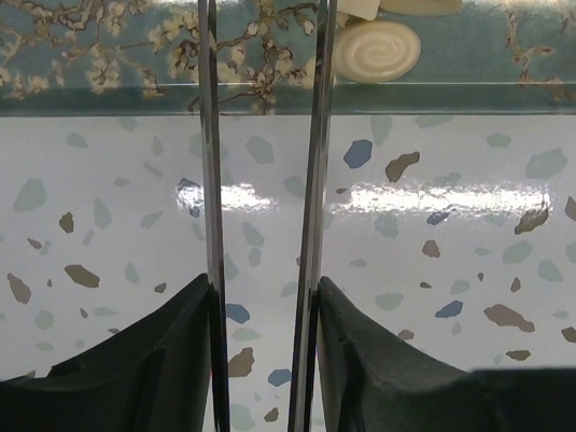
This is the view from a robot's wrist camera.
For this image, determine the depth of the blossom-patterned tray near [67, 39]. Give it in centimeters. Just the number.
19.2
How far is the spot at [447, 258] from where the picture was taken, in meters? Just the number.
0.223
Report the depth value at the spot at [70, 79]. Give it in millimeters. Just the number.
199
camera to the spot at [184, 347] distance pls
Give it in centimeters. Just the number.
9.6
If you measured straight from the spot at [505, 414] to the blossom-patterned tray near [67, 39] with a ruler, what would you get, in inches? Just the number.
8.7
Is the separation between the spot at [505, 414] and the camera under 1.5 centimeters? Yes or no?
No
